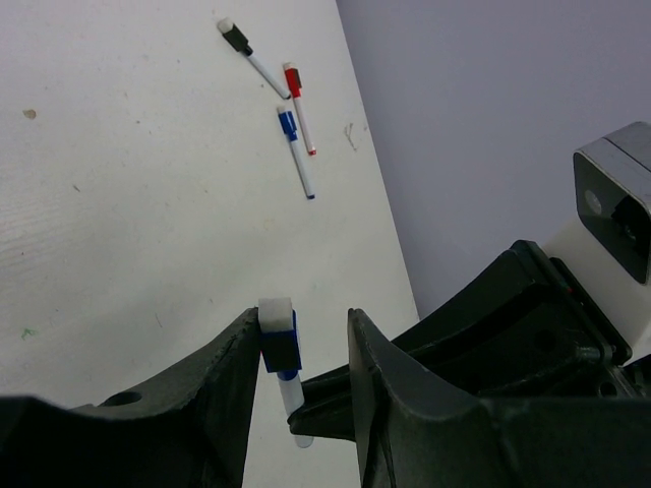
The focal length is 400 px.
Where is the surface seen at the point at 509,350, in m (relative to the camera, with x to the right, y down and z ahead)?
(0.068, 0.039, 0.150)

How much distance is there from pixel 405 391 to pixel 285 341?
0.218ft

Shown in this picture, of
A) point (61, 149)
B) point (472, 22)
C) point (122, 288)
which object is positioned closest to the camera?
point (61, 149)

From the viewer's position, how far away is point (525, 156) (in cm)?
63.9

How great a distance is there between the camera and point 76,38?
25.8cm

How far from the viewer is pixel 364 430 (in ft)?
0.302

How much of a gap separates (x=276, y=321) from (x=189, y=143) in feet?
0.816

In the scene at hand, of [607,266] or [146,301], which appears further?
[146,301]

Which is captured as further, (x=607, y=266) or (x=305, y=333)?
(x=305, y=333)

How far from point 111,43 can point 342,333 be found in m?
0.380

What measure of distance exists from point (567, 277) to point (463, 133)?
1.827ft

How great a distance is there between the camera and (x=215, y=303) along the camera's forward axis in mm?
329

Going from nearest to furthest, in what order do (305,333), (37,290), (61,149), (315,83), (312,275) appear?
(37,290), (61,149), (305,333), (312,275), (315,83)

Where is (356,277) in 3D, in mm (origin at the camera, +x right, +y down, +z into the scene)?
(35, 42, 562)

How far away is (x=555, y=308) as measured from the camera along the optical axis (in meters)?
0.146

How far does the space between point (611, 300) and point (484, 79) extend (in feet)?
1.891

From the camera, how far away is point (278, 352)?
0.137 m

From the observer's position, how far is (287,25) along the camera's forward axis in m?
0.495

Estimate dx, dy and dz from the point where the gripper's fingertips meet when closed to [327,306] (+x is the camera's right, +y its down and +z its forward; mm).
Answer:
(2, 47, 332)

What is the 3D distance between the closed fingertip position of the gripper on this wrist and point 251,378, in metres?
0.033

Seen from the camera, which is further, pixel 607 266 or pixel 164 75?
pixel 164 75

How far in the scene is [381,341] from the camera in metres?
0.108

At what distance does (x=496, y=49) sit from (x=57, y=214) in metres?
0.630

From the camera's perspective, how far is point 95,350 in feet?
0.788

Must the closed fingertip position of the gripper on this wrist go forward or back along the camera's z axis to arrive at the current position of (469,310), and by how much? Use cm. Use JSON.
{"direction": "forward", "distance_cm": 2.0}

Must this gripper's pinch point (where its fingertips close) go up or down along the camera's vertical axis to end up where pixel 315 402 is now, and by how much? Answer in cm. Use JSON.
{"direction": "down", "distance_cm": 4.5}

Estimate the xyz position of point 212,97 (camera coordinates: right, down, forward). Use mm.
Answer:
(-110, -137, 361)
